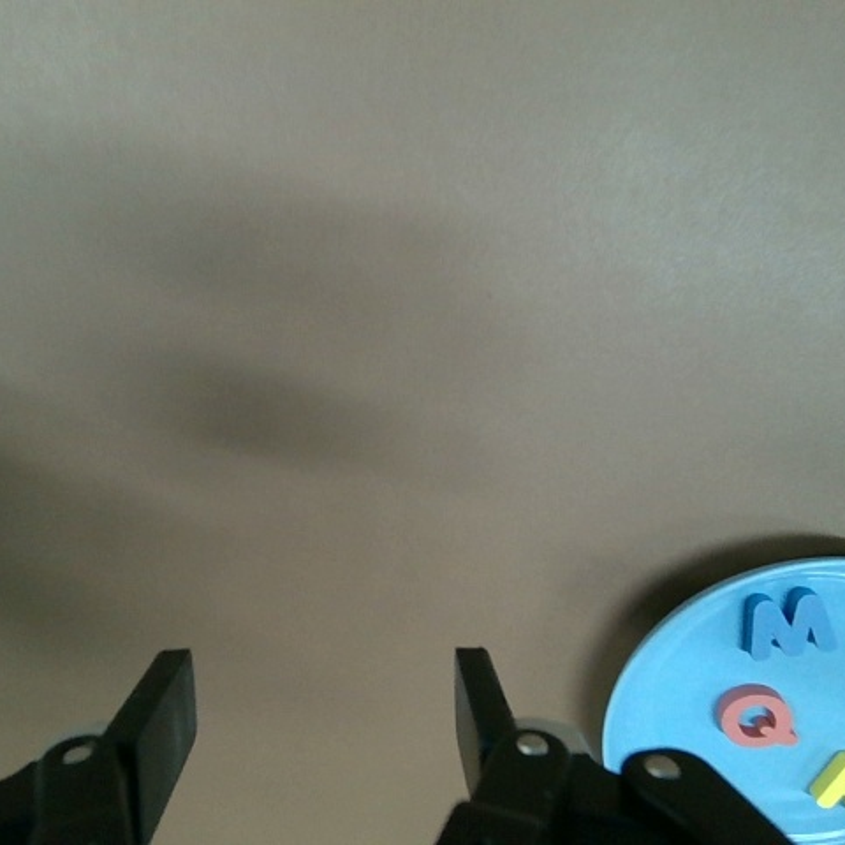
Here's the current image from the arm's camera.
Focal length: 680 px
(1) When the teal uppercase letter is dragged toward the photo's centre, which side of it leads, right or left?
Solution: Left
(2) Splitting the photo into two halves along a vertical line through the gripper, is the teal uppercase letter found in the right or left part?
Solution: Right
